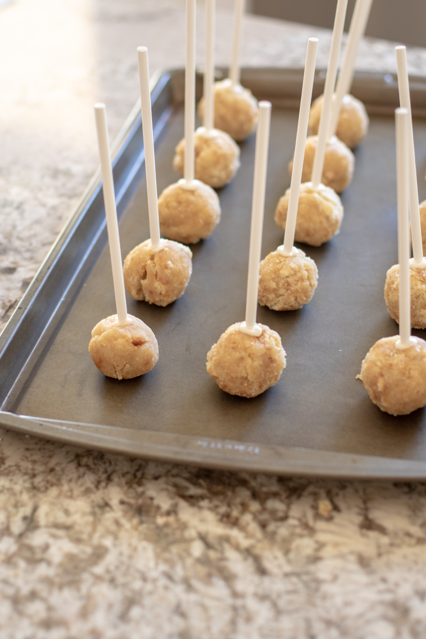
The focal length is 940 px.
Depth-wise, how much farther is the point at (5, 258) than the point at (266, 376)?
Around 0.114 meters
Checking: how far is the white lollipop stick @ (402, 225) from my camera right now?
Around 0.429 meters
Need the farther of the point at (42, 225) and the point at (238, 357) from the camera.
The point at (42, 225)
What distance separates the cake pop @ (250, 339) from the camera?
Around 0.469 meters
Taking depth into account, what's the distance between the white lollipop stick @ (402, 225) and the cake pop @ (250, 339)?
Around 0.095 meters
